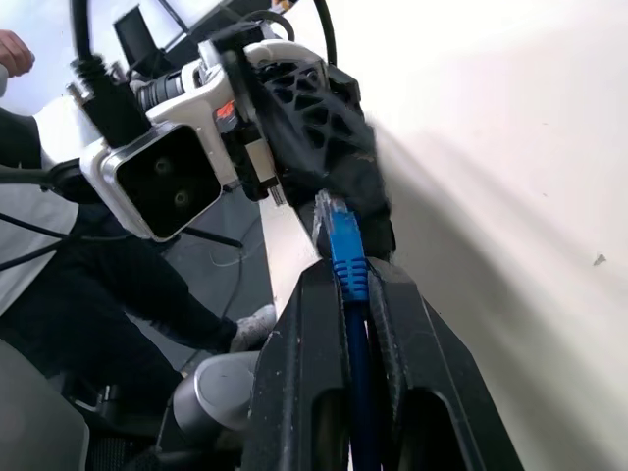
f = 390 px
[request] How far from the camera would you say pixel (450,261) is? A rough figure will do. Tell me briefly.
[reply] It's 201 millimeters away.
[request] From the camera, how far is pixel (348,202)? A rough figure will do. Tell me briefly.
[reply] The depth is 106 millimeters.
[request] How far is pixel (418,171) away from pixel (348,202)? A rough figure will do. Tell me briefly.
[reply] About 162 millimeters, straight-line.
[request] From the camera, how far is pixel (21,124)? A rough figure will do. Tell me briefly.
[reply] Somewhere near 216 millimeters.
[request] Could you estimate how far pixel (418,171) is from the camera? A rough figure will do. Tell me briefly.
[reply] Somewhere near 253 millimeters.
